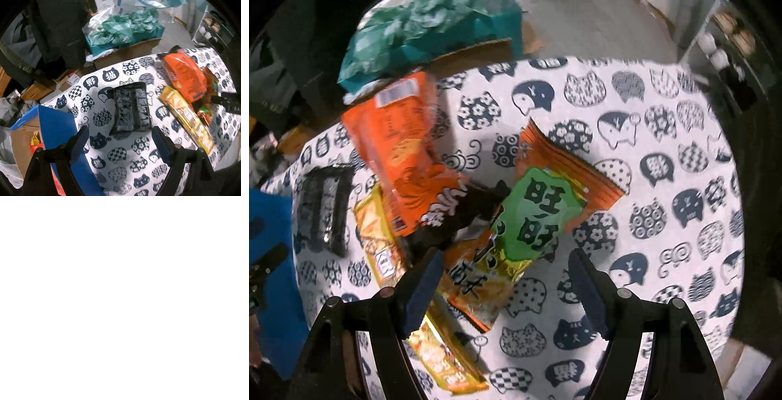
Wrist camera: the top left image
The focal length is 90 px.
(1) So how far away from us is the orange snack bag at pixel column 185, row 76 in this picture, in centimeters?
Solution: 15.6cm, roughly.
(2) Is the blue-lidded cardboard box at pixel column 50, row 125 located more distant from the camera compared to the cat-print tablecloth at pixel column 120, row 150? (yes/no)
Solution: no
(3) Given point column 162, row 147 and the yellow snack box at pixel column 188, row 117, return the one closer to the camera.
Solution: The nearer one is point column 162, row 147.
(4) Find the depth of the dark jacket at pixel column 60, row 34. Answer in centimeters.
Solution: That's 17.6cm.
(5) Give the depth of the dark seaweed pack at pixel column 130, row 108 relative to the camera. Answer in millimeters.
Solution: About 170mm from the camera.
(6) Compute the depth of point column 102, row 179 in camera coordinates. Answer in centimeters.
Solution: 15.4cm from the camera.
